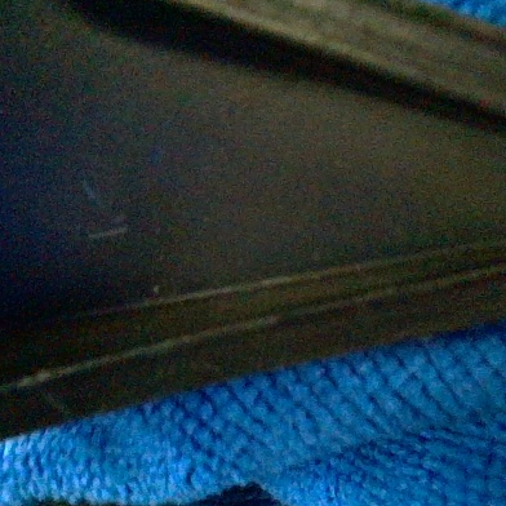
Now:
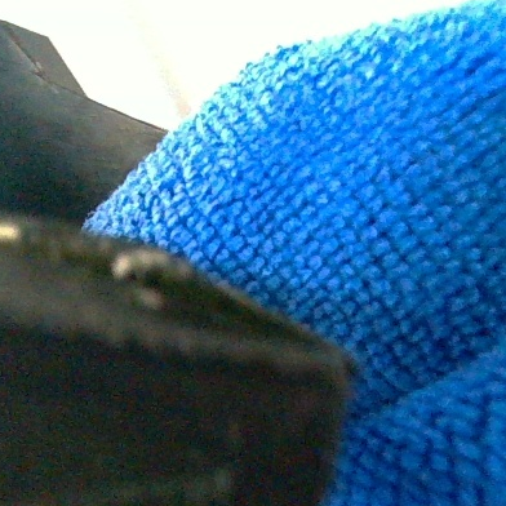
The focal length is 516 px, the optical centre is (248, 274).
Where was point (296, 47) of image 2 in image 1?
out of view
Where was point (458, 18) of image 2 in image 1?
out of view
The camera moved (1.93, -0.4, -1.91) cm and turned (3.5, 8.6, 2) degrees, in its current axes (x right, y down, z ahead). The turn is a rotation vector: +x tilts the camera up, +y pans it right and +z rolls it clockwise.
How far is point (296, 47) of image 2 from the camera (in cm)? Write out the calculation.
Same point in image 1: out of view, so can't triangulate
Depth by eye ~ 7.3 cm
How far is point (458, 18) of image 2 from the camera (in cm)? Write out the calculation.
Same point in image 1: out of view, so can't triangulate
Depth by eye ~ 6.6 cm
